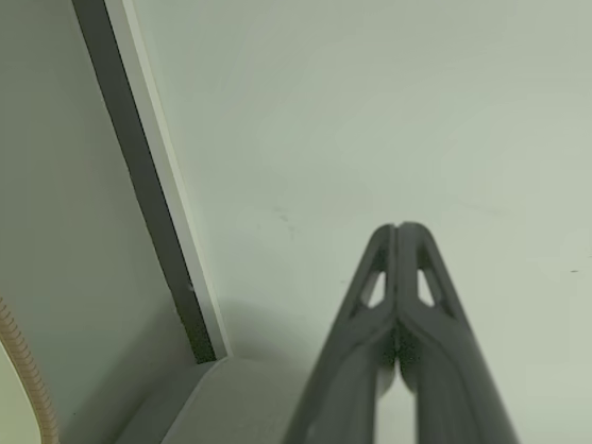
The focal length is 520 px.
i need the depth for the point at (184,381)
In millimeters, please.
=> about 679 mm
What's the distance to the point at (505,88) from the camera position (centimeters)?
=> about 46.8 cm
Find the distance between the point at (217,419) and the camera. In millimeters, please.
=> about 633 mm
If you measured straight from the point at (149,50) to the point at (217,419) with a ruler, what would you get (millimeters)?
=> about 424 mm
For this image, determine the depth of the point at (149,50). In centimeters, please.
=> about 58.7 cm
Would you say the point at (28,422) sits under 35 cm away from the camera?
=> nope
